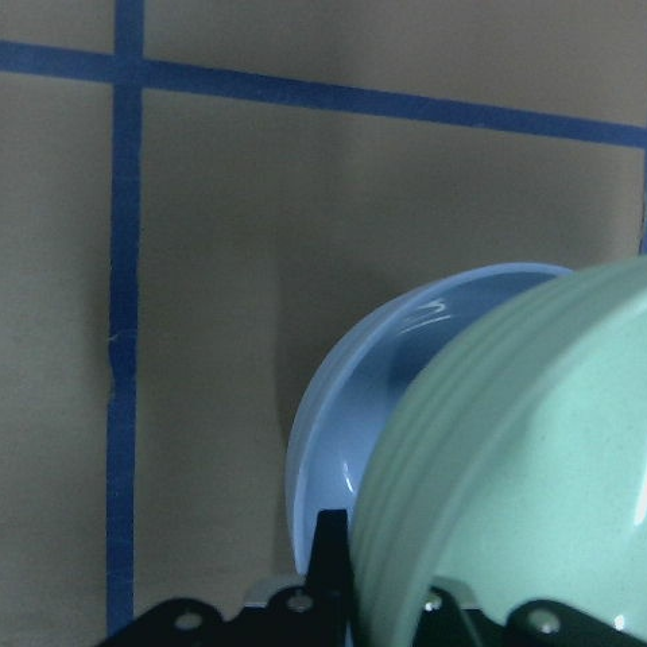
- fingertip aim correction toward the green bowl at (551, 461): Right 2.1 inches; up 0.8 inches
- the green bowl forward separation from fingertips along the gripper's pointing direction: 0.3 inches
